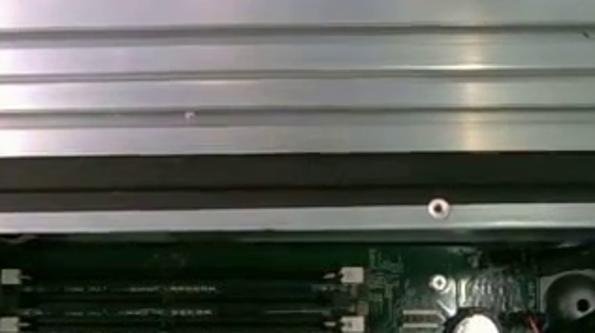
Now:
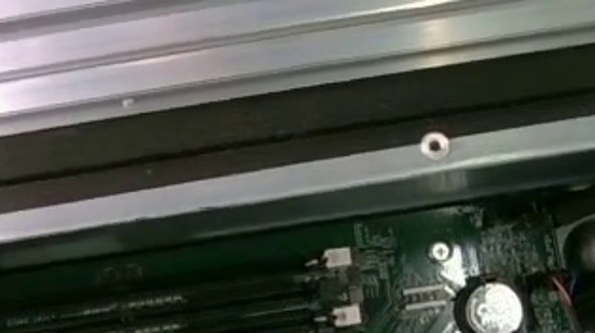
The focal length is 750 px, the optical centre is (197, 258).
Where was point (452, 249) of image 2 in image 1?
[449, 282]
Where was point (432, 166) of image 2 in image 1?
[434, 223]
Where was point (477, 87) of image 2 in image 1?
[473, 171]
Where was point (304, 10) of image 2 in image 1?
[354, 57]
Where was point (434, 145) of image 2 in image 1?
[437, 208]
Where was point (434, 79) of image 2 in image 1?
[447, 158]
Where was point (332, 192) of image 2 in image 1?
[357, 231]
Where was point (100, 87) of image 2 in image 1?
[170, 98]
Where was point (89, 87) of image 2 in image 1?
[160, 97]
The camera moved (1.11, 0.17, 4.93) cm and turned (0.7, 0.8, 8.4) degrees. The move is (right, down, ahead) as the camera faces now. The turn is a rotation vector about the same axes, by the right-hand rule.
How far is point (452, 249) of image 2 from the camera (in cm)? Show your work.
Match in image 1: (449, 282)
Lens distortion: small
Without the rotation = (449, 282) rotated by (-0.7, -0.8, -8.4) degrees = (439, 255)
Shift in x = 439 - 452 = -13 px
Pixels from centre = 439 - 197 = 242 px
Depth = (focal length * move right - pixels from centre * move ahead) / shift = (750 * 1.11 - 242 * 4.93) / (-13) = (832.5 - 1193.06) / (-13) = -360.56 / (-13) = 27.7 cm
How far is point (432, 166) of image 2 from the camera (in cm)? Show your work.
Match in image 1: (434, 223)
Lens distortion: small
Without the rotation = (434, 223) rotated by (-0.7, -0.8, -8.4) degrees = (415, 199)
Shift in y = 199 - 166 = 33 px
Pixels from centre = 199 - 258 = -59 px
Depth = (focal length * move down - pixels from centre * move ahead) / shift = (750 * 0.17 - (-59) * 4.93) / 33 = (127.5 - (-290.87)) / 33 = 418.37 / 33 = 12.7 cm
